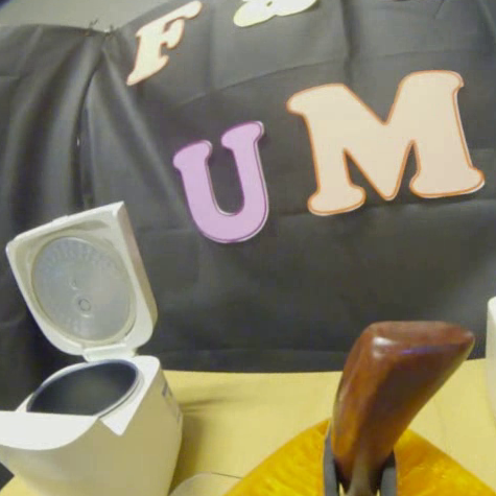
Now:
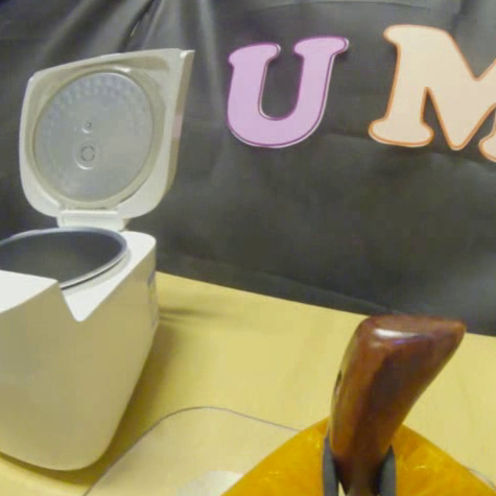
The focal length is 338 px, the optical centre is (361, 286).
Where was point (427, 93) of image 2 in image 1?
[346, 154]
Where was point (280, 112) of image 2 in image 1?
[233, 206]
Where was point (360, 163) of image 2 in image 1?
[315, 235]
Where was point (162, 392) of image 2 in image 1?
[199, 466]
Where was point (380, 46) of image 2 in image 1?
[290, 119]
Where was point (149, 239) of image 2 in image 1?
[154, 361]
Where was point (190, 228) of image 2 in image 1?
[200, 324]
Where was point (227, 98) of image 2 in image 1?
[186, 203]
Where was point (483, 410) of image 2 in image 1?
[461, 436]
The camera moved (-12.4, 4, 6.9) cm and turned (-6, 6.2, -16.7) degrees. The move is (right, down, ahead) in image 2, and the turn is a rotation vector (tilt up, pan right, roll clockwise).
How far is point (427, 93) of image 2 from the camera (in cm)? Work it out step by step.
Match in image 1: (346, 154)
Lens distortion: too large to triangulate
Depth ≈ 54.5 cm
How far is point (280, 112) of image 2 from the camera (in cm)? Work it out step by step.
Match in image 1: (233, 206)
Lens distortion: too large to triangulate
Depth ≈ 59.9 cm
